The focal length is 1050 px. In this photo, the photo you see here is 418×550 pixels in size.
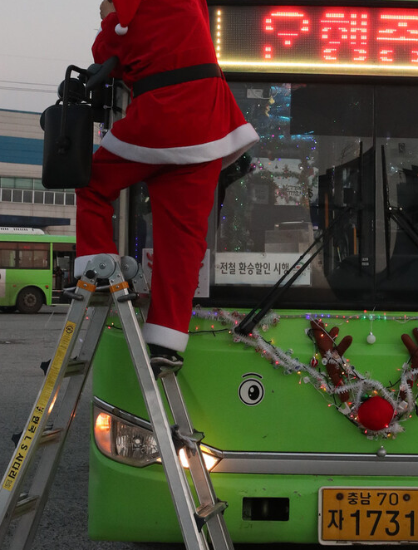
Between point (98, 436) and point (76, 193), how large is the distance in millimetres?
985

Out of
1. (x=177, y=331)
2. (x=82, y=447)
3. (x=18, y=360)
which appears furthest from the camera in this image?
(x=18, y=360)

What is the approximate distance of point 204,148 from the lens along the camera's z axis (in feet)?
13.0

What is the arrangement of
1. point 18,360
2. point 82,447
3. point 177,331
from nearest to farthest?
1. point 177,331
2. point 82,447
3. point 18,360

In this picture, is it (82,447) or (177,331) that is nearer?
(177,331)

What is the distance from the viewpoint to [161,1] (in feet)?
13.2

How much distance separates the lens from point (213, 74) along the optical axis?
13.2 ft

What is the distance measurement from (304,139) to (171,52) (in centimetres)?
69

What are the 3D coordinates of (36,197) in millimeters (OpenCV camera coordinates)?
(-12238, -5557, 76169)

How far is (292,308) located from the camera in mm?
4211

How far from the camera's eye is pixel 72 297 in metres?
3.96

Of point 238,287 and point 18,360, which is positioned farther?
point 18,360

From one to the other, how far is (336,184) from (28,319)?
89.1 feet

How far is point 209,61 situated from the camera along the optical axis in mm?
4028

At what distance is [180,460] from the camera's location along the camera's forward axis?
385cm

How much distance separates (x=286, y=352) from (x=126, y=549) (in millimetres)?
1889

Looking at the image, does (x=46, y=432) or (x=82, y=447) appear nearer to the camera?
(x=46, y=432)

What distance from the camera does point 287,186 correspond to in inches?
170

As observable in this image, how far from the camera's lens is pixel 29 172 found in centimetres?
7581

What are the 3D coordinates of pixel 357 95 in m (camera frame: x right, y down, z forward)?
(0.62, -0.74, 4.33)

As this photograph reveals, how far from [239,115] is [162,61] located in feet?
1.22

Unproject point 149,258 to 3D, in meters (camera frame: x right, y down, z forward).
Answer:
(-0.25, -0.07, 4.39)

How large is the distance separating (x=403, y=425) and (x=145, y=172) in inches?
55.3
